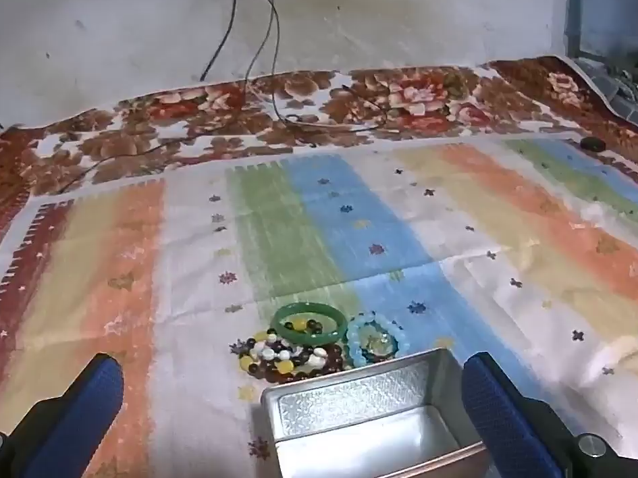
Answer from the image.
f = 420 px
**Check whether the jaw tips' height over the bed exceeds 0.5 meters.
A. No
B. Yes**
A. No

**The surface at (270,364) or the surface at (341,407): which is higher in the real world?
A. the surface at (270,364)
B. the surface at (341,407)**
B. the surface at (341,407)

